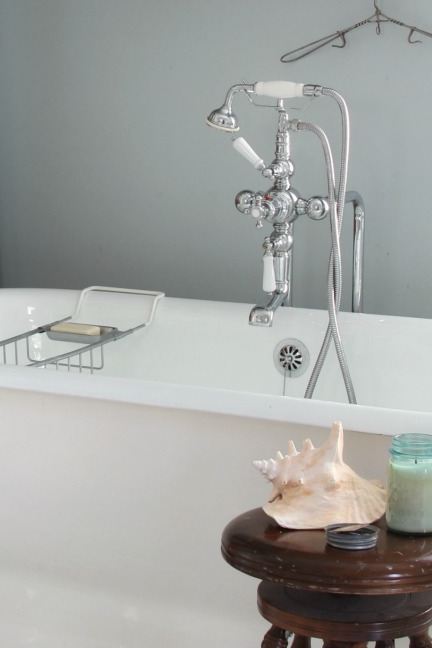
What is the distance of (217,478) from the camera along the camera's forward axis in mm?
2478

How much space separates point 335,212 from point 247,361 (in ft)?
1.20

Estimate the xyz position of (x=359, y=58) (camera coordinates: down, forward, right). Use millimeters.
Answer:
(-588, 3178, 319)

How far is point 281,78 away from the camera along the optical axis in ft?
10.7

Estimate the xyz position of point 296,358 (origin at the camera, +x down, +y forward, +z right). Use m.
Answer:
(0.07, 2.99, 0.16)

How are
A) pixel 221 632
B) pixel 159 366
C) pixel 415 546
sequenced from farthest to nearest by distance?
pixel 159 366
pixel 221 632
pixel 415 546

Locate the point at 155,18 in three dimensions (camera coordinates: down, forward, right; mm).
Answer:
(-728, 3381, -142)

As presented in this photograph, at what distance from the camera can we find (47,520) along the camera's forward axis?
2642 millimetres

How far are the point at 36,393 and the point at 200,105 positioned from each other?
3.54 ft

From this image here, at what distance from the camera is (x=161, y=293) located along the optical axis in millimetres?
3186

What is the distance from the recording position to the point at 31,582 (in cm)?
274

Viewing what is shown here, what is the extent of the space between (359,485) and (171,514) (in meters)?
0.51

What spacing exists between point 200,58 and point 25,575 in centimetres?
129

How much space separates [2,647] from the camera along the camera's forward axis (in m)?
2.76

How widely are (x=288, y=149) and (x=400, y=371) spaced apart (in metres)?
0.50

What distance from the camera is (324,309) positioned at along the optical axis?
318cm

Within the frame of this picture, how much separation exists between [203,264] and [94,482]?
0.98 metres

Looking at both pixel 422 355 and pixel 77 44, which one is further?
pixel 77 44

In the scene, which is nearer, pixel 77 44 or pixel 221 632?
pixel 221 632

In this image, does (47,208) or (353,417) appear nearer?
(353,417)

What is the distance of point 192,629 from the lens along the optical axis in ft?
8.56

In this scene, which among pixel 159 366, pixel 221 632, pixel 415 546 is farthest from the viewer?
pixel 159 366

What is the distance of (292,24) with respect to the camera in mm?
3234
